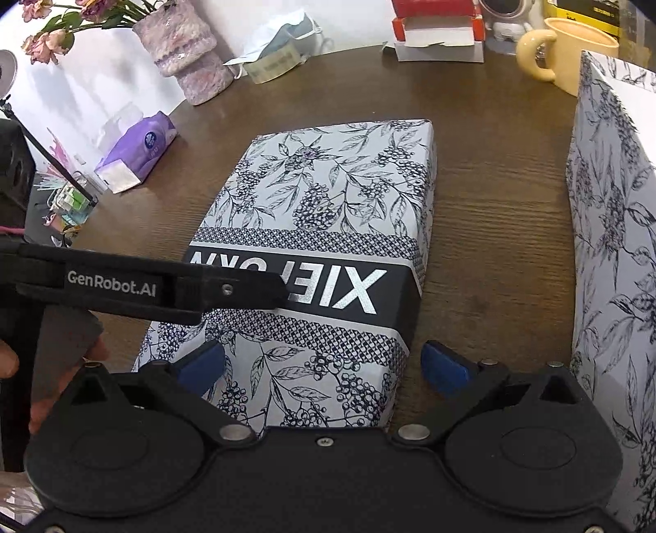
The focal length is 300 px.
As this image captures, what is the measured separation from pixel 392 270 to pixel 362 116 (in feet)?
0.702

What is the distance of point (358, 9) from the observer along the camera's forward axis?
35.8 centimetres

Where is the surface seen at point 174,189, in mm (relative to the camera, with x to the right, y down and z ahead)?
(-191, -102, 351)

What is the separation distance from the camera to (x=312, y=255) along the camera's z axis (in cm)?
16.2

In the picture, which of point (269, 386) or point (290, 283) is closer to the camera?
point (269, 386)

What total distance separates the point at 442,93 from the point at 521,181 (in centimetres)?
14.9

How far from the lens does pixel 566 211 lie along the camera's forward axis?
15.4cm

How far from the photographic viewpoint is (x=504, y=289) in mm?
150

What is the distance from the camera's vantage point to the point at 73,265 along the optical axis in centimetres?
7.2

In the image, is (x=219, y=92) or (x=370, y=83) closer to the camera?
(x=370, y=83)

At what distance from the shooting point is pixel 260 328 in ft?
0.493

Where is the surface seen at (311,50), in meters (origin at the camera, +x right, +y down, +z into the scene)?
(-0.019, -0.387, 0.439)

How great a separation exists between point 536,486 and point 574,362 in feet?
0.380

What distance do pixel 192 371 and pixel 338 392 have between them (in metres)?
0.060

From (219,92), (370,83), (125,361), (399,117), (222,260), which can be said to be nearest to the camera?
(222,260)

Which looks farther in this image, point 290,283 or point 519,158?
point 519,158

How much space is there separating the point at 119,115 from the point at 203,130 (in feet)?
0.552

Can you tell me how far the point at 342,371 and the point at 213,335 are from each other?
0.077 meters

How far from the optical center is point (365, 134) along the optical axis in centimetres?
20.2

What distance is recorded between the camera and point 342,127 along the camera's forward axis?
216 millimetres

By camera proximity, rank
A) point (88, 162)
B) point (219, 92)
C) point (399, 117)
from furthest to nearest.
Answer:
point (88, 162), point (219, 92), point (399, 117)

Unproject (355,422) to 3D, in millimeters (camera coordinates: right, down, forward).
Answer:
(13, 62, 111)

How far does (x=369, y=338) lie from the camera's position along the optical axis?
12.8cm
